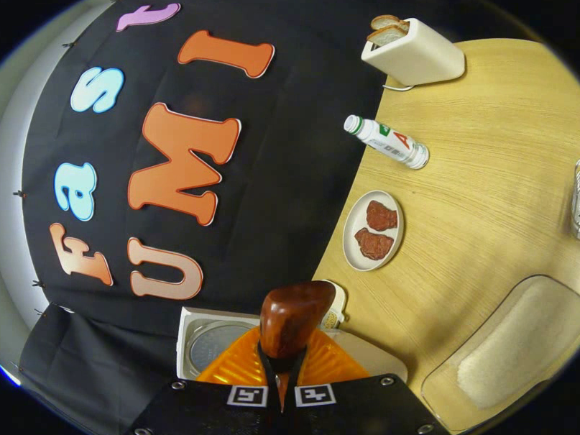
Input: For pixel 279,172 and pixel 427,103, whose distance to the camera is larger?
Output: pixel 279,172
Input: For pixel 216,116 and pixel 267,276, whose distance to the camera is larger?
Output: pixel 267,276
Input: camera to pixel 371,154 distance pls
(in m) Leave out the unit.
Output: 0.631
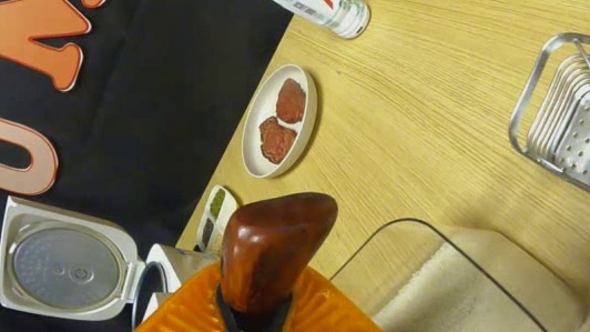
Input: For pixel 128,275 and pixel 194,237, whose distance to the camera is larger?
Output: pixel 194,237
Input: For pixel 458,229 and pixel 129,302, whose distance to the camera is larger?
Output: pixel 129,302
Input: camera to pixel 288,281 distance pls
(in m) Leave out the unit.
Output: 0.104
